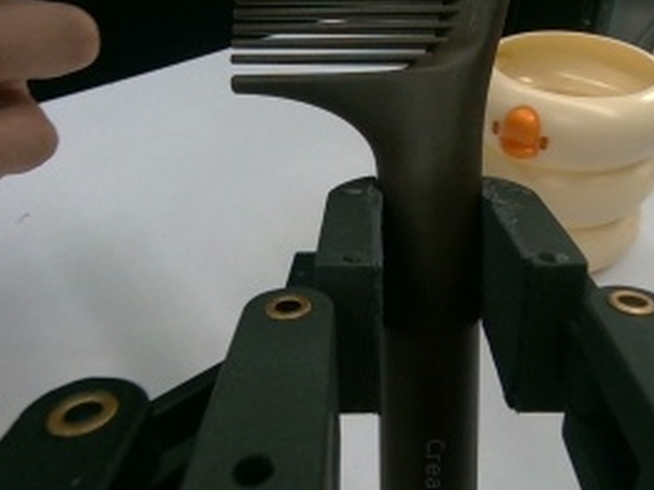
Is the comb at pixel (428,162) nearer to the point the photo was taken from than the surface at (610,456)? No
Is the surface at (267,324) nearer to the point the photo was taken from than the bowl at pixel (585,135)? Yes
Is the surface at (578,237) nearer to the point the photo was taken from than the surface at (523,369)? No
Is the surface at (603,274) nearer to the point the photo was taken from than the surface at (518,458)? No
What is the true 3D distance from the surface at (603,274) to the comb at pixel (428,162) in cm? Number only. 23.0
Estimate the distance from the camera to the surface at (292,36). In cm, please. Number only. 9.1
